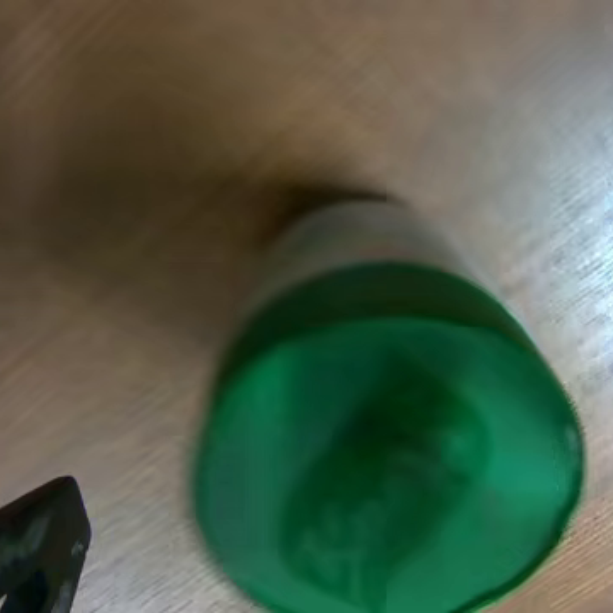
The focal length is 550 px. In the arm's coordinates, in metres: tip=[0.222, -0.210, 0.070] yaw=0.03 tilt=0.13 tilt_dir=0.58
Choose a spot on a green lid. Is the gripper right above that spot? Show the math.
Green lid: at (392, 457)
Where the gripper would land: (380, 507)
Error right in the picture ~ 0.001 m
Error up in the picture ~ 0.013 m
Picture right, in the arm's axes = (cos(yaw), sin(yaw)) = (cos(0.03), sin(0.03)) = (1.000, 0.030)
Picture up, in the arm's axes = (-sin(yaw), cos(yaw)) = (-0.030, 1.000)
Move = error right * picture right + error up * picture up = 0.001 * (1.000, 0.030) + 0.013 * (-0.030, 1.000) = (0.001, 0.013) m
Target = tip + move = (0.222, -0.210) + (0.001, 0.013) = (0.223, -0.197) m
Distance to move = sqrt(0.001**2 + 0.013**2) = 0.013 m
Lined up (within 0.02 m)? 0.013 < 0.02, so yes
